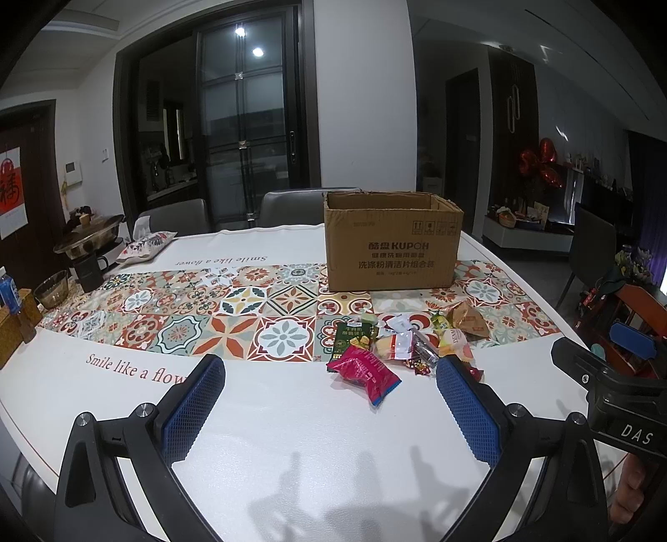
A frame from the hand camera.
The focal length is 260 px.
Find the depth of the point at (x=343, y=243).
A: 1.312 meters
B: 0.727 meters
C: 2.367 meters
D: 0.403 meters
D
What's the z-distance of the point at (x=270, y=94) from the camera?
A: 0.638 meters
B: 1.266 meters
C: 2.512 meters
B
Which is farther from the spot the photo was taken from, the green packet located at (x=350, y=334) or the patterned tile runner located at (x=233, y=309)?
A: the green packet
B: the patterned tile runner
B
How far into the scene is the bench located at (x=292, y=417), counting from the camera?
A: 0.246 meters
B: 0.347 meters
A
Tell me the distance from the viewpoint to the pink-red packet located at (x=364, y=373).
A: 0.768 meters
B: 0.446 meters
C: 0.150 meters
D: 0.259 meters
D
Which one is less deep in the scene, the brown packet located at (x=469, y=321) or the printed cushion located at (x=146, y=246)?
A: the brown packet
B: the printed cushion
A
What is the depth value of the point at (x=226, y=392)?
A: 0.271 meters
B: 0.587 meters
A
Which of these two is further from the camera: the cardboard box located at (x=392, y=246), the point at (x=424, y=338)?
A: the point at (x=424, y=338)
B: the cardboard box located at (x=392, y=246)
B
